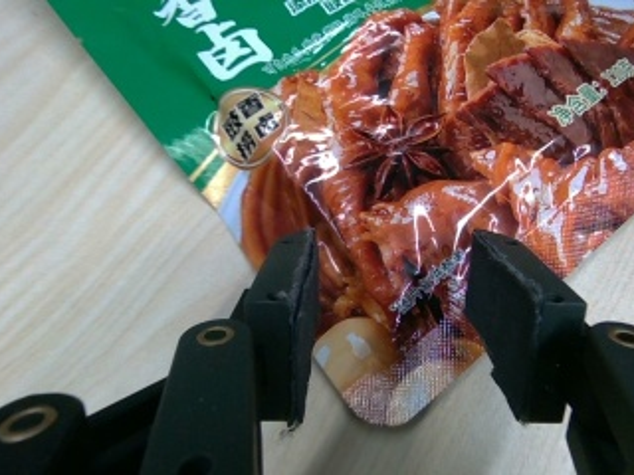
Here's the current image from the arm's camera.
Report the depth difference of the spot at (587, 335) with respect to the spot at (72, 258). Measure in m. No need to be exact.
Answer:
-0.07
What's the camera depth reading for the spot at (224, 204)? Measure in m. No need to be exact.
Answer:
0.14
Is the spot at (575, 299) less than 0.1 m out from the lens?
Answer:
yes
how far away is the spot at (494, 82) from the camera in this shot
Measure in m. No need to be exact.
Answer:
0.14
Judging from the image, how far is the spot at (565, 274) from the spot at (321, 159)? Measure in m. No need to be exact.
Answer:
0.08
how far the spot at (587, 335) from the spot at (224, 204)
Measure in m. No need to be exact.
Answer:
0.11
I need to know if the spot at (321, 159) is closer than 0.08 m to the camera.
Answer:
no
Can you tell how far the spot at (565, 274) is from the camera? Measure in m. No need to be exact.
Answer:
0.12
